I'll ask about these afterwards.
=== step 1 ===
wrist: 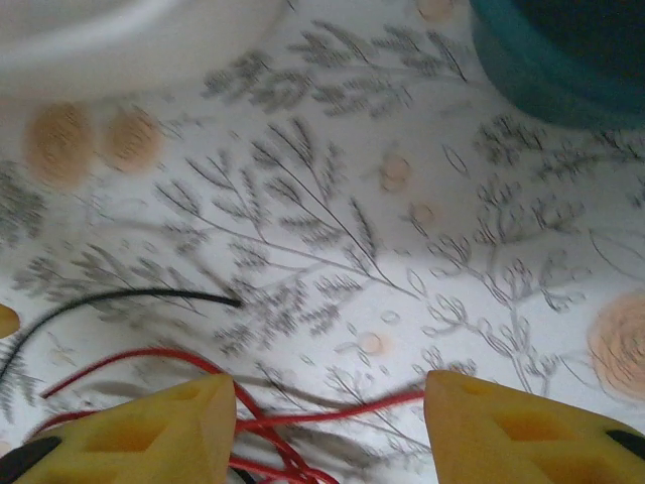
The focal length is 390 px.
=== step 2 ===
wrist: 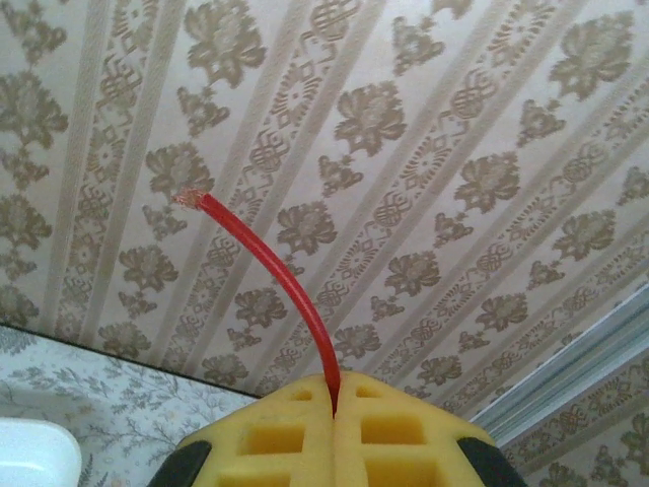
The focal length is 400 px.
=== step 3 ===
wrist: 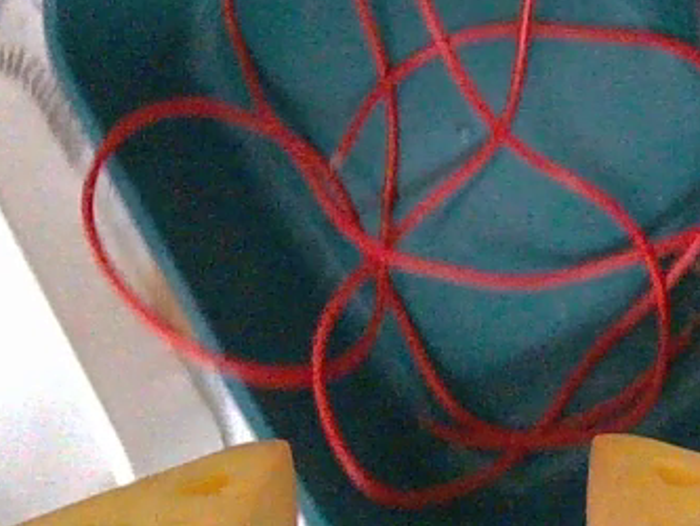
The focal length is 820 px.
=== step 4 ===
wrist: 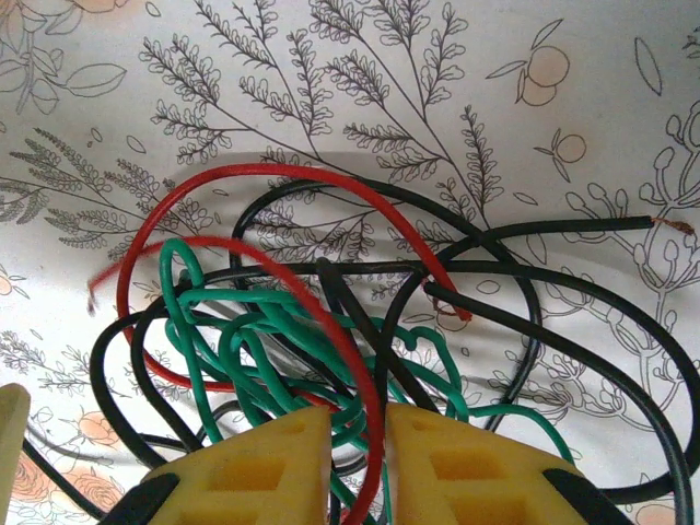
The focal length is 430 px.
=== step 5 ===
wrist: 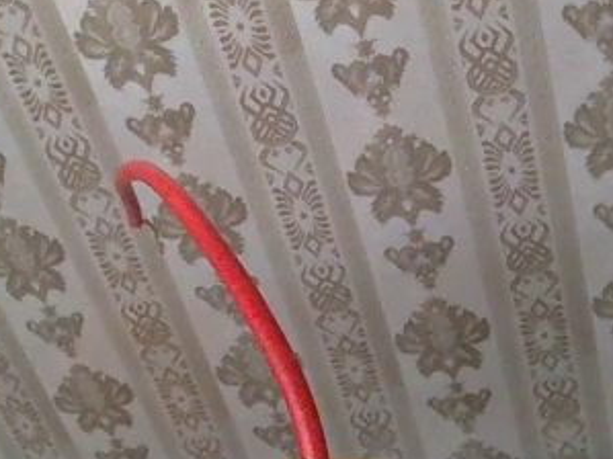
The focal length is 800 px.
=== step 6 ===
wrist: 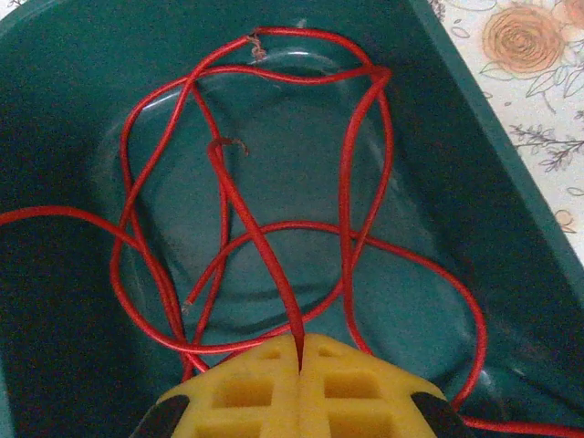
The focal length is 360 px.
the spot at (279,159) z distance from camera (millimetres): 173
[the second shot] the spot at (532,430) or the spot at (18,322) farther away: spot at (532,430)
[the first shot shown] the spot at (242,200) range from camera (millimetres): 166
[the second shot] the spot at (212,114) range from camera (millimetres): 360
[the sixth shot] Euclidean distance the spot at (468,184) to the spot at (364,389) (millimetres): 82
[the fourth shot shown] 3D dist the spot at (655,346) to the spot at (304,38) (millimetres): 125
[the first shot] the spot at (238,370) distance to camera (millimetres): 172
